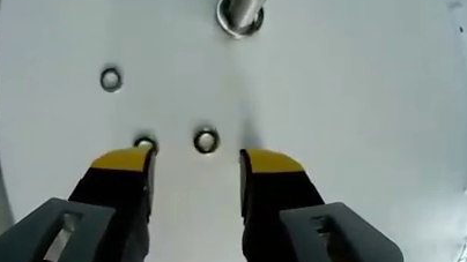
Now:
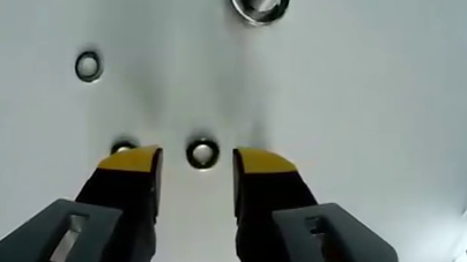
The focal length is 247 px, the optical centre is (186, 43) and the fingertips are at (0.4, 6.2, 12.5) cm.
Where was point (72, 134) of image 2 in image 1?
[99, 135]
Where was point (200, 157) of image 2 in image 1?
[203, 144]
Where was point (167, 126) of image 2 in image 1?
[178, 123]
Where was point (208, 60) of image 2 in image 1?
[205, 68]
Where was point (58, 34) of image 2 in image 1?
[81, 54]
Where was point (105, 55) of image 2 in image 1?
[124, 70]
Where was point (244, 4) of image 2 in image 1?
[228, 21]
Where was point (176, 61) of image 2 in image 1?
[180, 71]
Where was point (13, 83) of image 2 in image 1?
[44, 97]
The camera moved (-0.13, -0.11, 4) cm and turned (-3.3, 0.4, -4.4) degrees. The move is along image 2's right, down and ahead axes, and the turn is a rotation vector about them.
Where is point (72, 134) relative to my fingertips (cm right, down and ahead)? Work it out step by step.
Match in image 1: (99, 135)
Lens distortion: too large to triangulate
Depth by eye ≈ 13.2 cm
Right of the camera ≈ -7.0 cm
Down from the camera ≈ 5.6 cm
From the fingertips = (right, down, depth) − fingertips = (-7.0, 5.6, 13.2) − (0.4, 6.2, 12.5) = (-7.4, -0.6, 0.7) cm
Between the fingers? no
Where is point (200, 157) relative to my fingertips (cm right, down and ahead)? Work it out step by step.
Match in image 1: (203, 144)
Lens distortion: small
Corrected for the turn = (203, 144) rotated by (3.3, -0.4, 4.4) degrees = (194, 129)
Shift in y = 129 − 157 = -28 px
Pixels from centre = 129 − 43 = 86 px
Depth = (focal length × move down − pixels from centre × move ahead) ÷ shift = (247 × (-0.11) − 86 × 4) ÷ (-28) = (-27.17 − 344) ÷ (-28) = -371.17 ÷ (-28) = 13.3 cm
Right of the camera ≈ 0.8 cm
Down from the camera ≈ 6.7 cm
From the fingertips = (right, down, depth) − fingertips = (0.8, 6.7, 13.3) − (0.4, 6.2, 12.5) = (0.4, 0.5, 0.8) cm
Between the fingers? maybe
